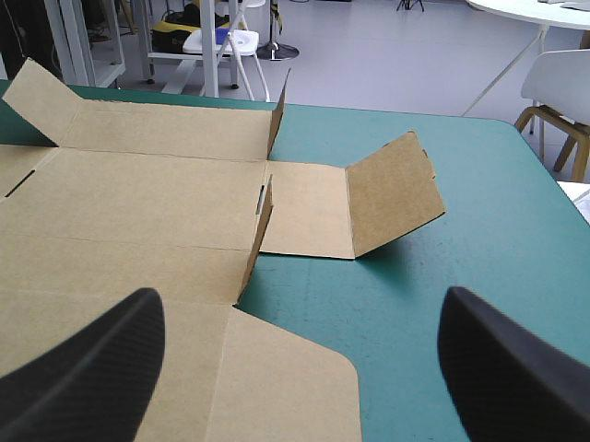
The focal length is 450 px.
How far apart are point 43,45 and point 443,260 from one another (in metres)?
2.090

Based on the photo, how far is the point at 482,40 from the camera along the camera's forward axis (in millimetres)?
3777

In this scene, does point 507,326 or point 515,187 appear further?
point 515,187

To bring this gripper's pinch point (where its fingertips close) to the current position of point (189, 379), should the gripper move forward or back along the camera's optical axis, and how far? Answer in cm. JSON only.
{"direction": "forward", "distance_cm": 20.5}

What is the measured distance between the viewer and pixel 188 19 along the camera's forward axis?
2781mm

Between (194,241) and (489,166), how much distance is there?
42.7cm

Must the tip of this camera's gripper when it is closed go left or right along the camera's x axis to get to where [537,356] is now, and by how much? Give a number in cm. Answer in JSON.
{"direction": "right", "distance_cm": 4.3}

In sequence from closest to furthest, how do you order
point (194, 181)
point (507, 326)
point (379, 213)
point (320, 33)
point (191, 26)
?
point (507, 326) < point (379, 213) < point (194, 181) < point (191, 26) < point (320, 33)

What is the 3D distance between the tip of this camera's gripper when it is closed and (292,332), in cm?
26.1

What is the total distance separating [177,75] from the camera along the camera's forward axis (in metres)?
2.770

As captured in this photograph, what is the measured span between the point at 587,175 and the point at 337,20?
2.922 metres

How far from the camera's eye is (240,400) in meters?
0.318

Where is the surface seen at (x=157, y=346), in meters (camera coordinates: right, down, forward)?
(-0.035, 0.037, 0.116)

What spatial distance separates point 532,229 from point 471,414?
480 millimetres

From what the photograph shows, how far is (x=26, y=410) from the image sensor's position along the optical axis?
0.067 meters

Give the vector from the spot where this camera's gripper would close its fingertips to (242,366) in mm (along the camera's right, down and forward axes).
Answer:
(-39, 93, 218)

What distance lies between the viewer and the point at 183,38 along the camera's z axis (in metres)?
2.656

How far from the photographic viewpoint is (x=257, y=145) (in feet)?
2.096

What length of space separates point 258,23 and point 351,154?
9.230ft

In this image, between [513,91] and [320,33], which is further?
[320,33]

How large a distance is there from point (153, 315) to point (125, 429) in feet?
0.083

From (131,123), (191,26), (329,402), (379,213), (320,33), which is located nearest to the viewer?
(329,402)

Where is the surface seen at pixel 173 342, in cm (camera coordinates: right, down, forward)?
(-9.3, 11.0, 35.4)

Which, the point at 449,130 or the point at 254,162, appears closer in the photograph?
the point at 254,162

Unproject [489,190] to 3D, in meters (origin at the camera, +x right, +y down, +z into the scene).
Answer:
(0.250, -0.012, 0.587)

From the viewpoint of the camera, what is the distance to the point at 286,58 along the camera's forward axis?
10.059ft

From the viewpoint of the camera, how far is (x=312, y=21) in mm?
3910
